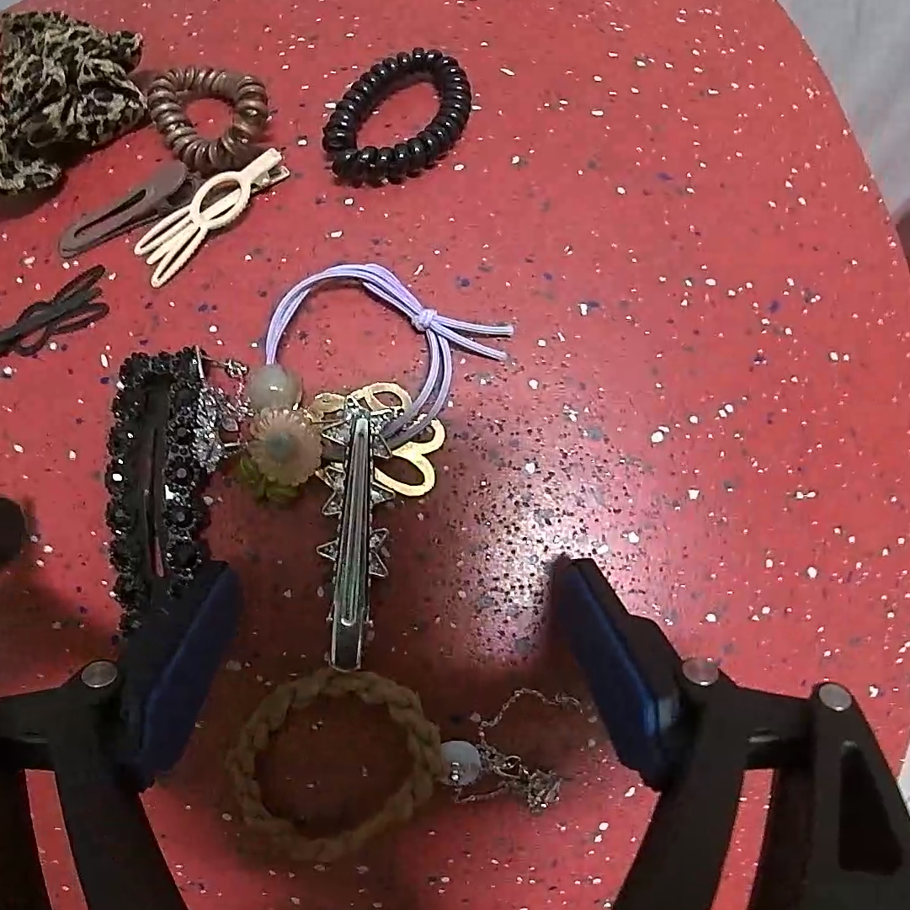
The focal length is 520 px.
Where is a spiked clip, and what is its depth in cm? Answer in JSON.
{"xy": [353, 534], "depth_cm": 11.5}
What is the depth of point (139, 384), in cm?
12.7
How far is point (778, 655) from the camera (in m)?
0.113
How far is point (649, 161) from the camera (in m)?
0.145
